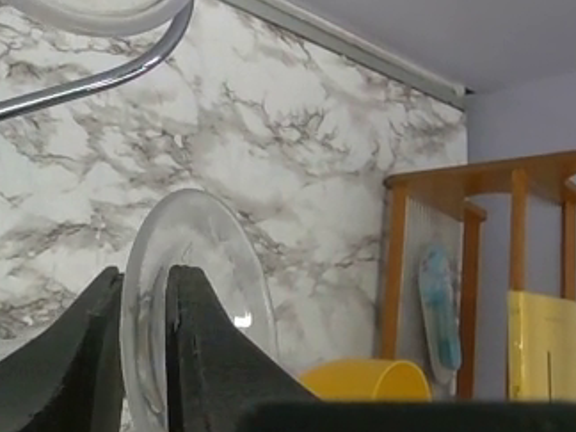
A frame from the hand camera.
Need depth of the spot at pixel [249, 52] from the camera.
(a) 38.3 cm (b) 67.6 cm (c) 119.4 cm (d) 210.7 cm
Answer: (b)
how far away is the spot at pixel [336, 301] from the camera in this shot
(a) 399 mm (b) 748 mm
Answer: (b)
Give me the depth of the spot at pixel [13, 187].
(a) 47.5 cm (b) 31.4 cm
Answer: (a)
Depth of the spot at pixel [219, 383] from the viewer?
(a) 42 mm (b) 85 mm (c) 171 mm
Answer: (b)
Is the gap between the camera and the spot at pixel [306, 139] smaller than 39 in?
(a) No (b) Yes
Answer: (b)
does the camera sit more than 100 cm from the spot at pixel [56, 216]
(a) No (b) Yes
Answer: (a)
